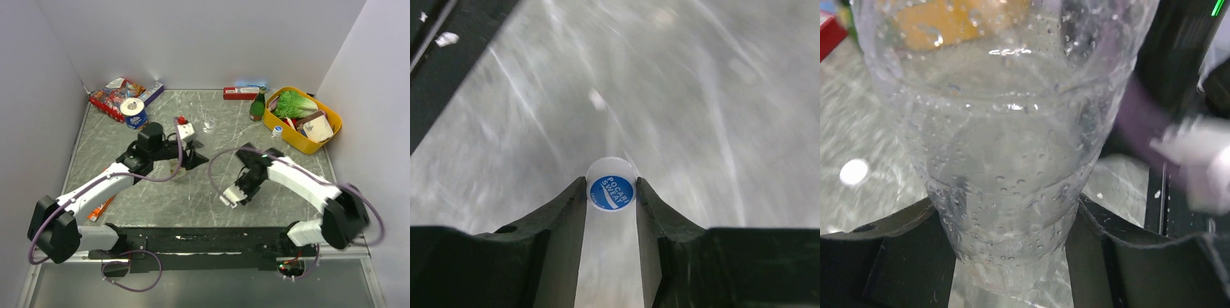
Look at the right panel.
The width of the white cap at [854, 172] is 4.5 centimetres.
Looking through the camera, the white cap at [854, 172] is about 37.5 centimetres away.
